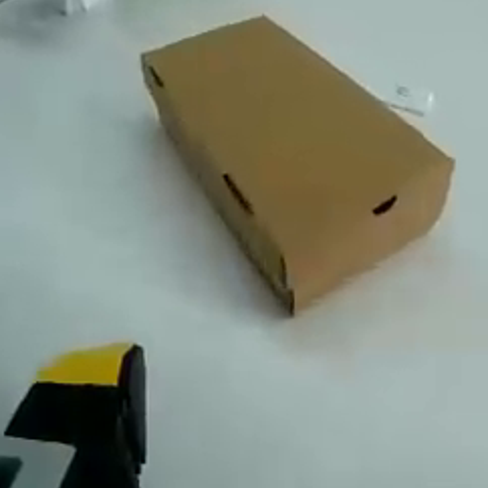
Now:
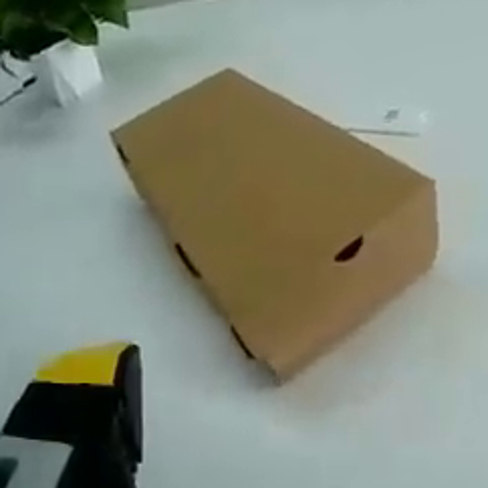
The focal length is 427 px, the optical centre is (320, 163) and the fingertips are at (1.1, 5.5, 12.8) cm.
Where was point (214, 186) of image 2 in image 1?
[252, 124]
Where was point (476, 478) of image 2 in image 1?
[468, 437]
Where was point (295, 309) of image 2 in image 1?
[328, 249]
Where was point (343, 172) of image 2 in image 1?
[375, 135]
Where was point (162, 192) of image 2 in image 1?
[197, 123]
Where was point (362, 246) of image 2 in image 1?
[394, 204]
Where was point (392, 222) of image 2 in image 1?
[409, 189]
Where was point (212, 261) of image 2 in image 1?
[259, 196]
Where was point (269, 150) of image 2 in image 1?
[305, 100]
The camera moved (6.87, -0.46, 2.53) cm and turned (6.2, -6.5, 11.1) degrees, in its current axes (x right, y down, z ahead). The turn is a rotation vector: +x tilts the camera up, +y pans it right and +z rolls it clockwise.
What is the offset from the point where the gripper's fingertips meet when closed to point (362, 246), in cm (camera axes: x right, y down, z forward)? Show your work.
Same point in image 1: (394, 204)
Lens distortion: small
With the camera's turn undone = (394, 204) rotated by (-6.2, 6.5, -11.1) degrees = (458, 232)
Shift in x = 458 - 362 = 96 px
Pixels from centre = 458 - 320 = 138 px
Depth = (focal length * move right - pixels from centre * move ahead) / shift = (427 * 6.87 - 138 * 2.53) / 96 = (2933.49 - 349.14) / 96 = 2584.35 / 96 = 26.9 cm
Right of the camera = (x - centre x) * depth / focal length = (362 - 320) * 26.9 / 427 = 2.6 cm
Down from the camera = (y - centre y) * depth / focal length = (246 - 163) * 26.9 / 427 = 5.2 cm
Offset = (right, down, depth) - fingertips = (2.6, 5.2, 26.9) - (1.1, 5.5, 12.8) = (1.5, -0.3, 14.1) cm
Is that point where the fingertips would close? no
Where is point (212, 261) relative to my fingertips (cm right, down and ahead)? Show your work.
Same point in image 1: (259, 196)
Lens distortion: small
With the camera's turn undone = (259, 196) rotated by (-6.2, 6.5, -11.1) degrees = (319, 249)
Shift in x = 319 - 212 = 107 px
Pixels from centre = 319 - 320 = -1 px
Depth = (focal length * move right - pixels from centre * move ahead) / shift = (427 * 6.87 - (-1) * 2.53) / 107 = (2933.49 - (-2.53)) / 107 = 2936.02 / 107 = 27.4 cm
Right of the camera ~ -7.2 cm
Down from the camera ~ 6.5 cm
Offset = (right, down, depth) - fingertips = (-7.2, 6.5, 27.4) - (1.1, 5.5, 12.8) = (-8.3, 1.0, 14.6) cm
Is that point where the fingertips would close? no
